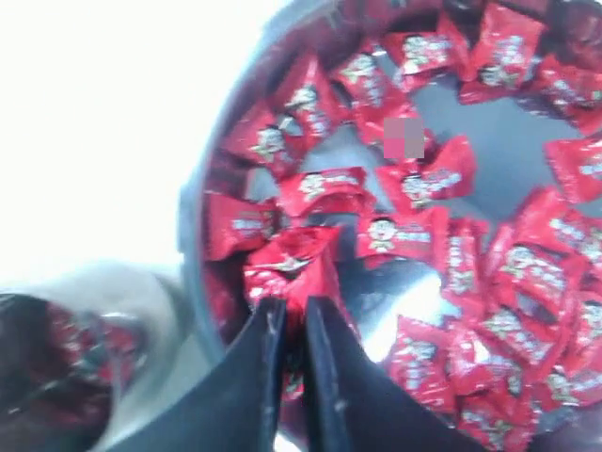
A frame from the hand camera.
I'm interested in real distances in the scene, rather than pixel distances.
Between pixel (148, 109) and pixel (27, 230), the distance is 88 mm.
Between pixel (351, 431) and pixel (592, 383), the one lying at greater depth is pixel (592, 383).
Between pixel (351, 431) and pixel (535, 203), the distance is 182 mm.
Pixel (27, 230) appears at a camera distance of 239 mm.
